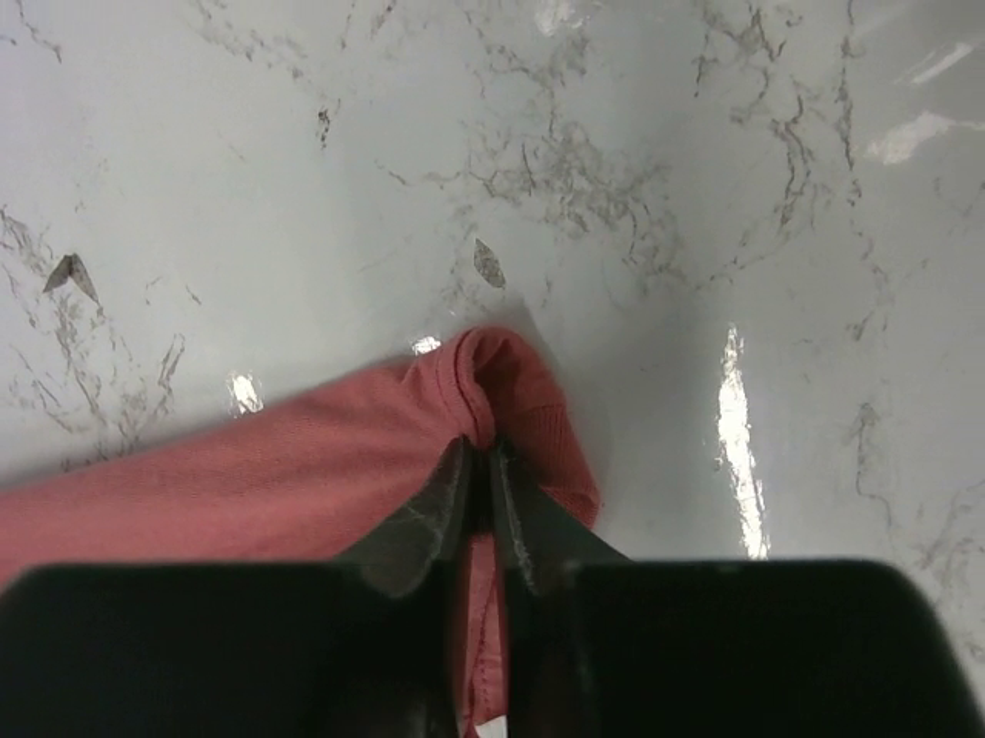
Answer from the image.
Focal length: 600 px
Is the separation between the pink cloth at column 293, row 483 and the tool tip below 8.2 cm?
yep

